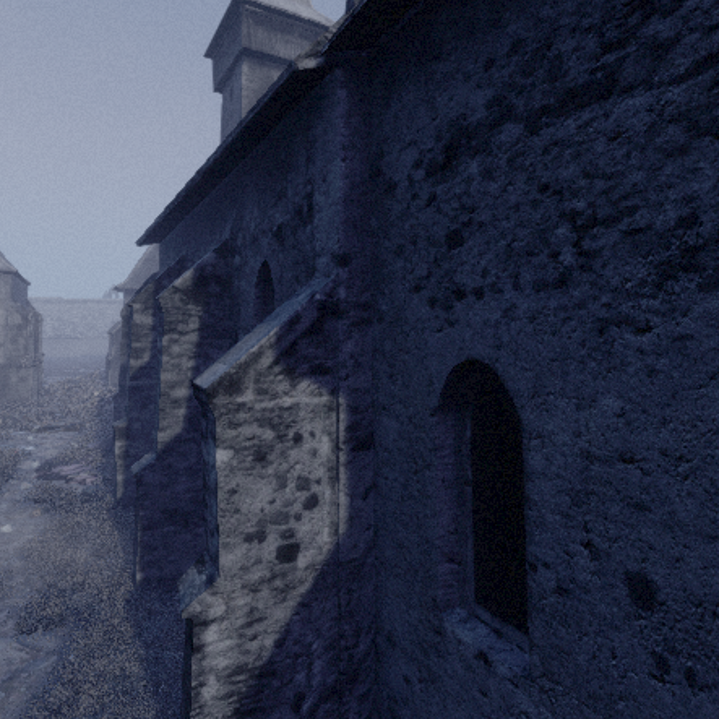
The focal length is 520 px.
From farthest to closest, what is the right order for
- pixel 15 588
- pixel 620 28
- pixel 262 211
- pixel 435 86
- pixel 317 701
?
pixel 15 588 > pixel 262 211 > pixel 317 701 > pixel 435 86 > pixel 620 28

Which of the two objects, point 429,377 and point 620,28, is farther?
point 429,377

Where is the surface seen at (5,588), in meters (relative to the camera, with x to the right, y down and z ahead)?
(-6.02, 3.82, 9.49)

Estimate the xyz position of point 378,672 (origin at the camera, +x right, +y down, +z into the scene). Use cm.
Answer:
(20, 305, 552)

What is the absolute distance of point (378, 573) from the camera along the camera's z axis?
17.8 ft

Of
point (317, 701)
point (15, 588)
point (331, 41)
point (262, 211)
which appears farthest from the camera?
point (15, 588)

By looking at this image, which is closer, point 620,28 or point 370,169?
point 620,28

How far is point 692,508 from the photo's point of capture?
2595 millimetres

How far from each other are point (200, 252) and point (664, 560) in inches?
404

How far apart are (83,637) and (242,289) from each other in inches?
204

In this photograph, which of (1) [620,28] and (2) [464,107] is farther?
(2) [464,107]

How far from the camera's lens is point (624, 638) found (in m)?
3.00

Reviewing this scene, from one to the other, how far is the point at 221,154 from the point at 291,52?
12.5 metres

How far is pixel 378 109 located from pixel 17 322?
1243 inches

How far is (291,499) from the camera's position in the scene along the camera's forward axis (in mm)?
5103

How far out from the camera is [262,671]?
5.07 metres

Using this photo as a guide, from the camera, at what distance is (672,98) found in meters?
2.46

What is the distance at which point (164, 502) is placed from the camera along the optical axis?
8.70 m

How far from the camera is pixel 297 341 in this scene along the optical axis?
5024 mm

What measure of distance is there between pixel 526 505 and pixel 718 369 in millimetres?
1579

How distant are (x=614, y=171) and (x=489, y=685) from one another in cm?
365

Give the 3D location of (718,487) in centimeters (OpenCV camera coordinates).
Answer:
(168, 58, 248)

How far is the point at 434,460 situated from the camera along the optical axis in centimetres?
448
